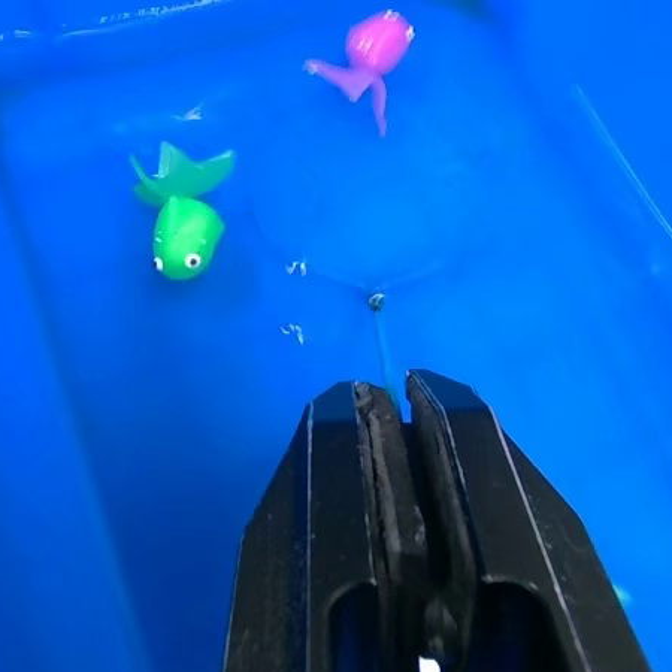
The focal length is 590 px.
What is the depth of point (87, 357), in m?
0.14
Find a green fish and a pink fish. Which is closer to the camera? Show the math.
Green fish: at (188, 230), depth ≈ 13.9 cm
Pink fish: at (377, 44), depth ≈ 16.8 cm
Depths: 13.9 < 16.8
Answer: green fish
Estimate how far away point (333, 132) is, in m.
0.17
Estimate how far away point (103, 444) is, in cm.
13.1
